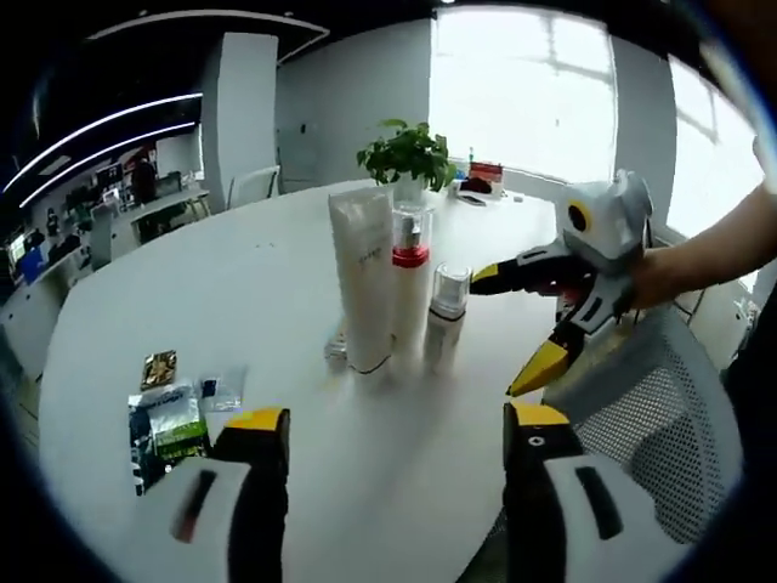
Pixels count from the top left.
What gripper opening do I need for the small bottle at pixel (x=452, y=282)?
3.0 centimetres

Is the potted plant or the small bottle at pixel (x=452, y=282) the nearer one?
The small bottle

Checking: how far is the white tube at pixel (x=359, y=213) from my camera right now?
15.5 centimetres

